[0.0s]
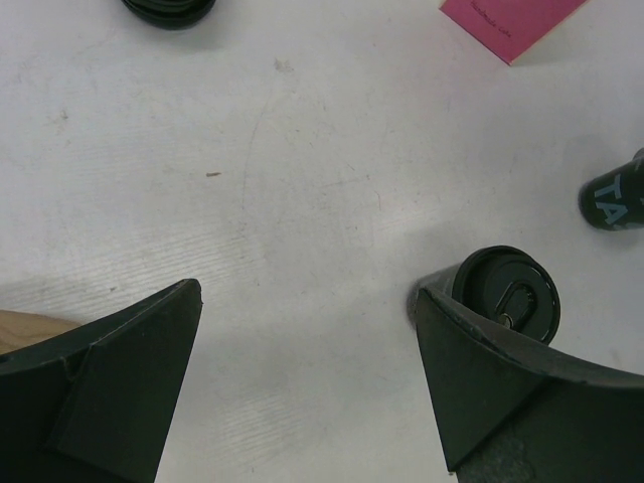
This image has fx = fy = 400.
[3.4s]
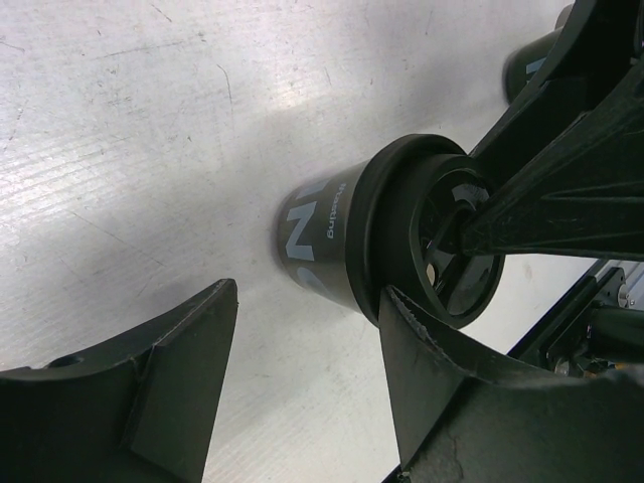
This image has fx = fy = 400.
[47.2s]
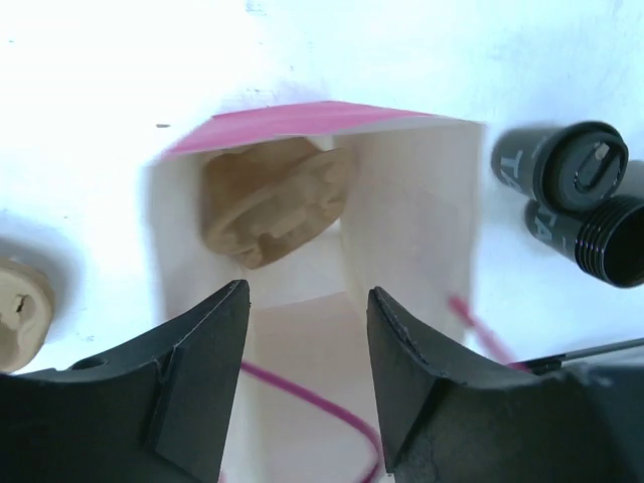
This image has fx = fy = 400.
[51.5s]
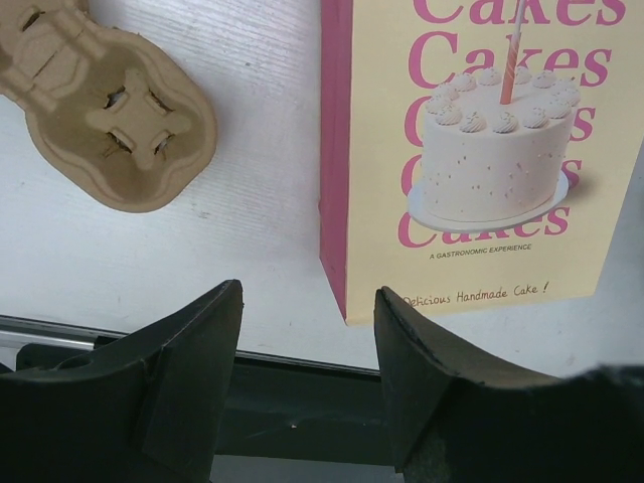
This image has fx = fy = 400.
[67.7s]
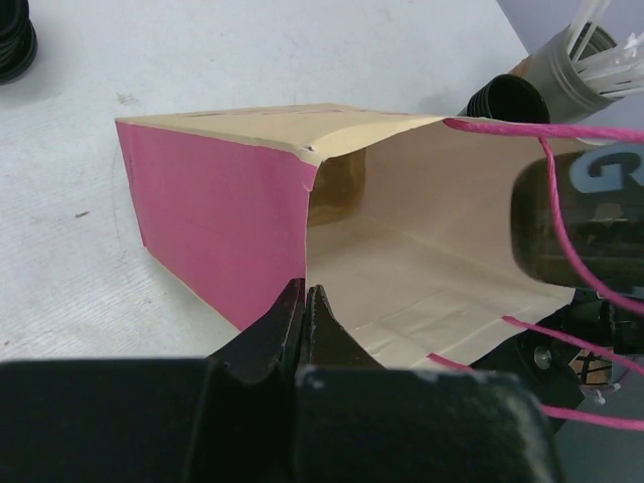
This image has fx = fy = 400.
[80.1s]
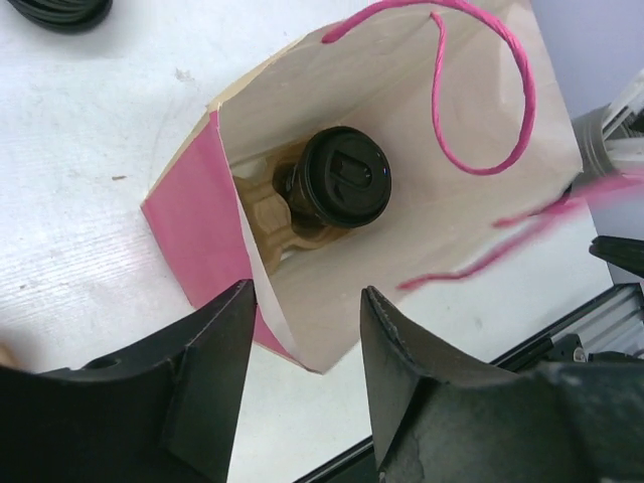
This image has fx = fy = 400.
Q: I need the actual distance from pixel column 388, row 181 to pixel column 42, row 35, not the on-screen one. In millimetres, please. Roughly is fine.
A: Approximately 343 millimetres.
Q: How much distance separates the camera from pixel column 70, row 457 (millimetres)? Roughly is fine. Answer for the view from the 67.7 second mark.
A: About 29 millimetres.
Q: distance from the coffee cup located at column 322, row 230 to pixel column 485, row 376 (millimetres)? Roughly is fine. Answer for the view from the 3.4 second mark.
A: Straight line: 113 millimetres.
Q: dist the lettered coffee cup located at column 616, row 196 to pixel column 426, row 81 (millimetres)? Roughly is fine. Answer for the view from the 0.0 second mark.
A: That's roughly 236 millimetres.
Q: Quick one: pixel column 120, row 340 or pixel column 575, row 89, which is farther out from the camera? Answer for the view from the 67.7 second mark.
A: The farther one is pixel column 575, row 89.
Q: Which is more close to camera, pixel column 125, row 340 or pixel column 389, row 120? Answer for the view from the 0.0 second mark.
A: It's pixel column 125, row 340.
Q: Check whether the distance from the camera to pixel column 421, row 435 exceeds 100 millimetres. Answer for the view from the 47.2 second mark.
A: No.
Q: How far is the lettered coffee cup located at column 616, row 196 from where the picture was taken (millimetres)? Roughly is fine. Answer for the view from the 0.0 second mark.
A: It's about 413 millimetres away.
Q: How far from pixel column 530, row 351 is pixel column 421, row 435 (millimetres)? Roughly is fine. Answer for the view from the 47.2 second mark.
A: They're about 590 millimetres apart.
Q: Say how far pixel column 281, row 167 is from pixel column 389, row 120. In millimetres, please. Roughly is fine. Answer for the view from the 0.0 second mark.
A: Approximately 129 millimetres.
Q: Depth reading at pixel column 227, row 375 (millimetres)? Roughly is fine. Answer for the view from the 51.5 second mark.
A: Approximately 132 millimetres.
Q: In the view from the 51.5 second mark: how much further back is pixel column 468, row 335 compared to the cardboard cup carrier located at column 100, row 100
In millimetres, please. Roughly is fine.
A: Depth difference is 188 millimetres.
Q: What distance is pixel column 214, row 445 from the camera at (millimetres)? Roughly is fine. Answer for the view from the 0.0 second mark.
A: Estimated at 310 millimetres.
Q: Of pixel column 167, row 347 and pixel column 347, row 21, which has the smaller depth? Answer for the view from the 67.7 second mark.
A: Should be pixel column 167, row 347.
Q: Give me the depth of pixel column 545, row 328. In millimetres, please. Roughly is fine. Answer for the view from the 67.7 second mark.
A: Somewhere near 530 millimetres.
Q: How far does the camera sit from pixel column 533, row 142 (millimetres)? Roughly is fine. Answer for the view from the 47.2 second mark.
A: About 377 millimetres from the camera.
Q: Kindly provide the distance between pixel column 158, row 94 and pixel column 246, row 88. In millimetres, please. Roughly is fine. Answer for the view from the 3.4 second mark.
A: roughly 48 millimetres
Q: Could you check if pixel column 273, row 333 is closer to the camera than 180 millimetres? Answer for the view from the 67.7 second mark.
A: Yes.
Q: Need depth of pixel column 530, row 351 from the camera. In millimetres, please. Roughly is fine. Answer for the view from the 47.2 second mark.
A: That's 570 millimetres.
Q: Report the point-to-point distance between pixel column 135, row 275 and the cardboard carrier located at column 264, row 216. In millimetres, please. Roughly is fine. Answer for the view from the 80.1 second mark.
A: approx 132 millimetres
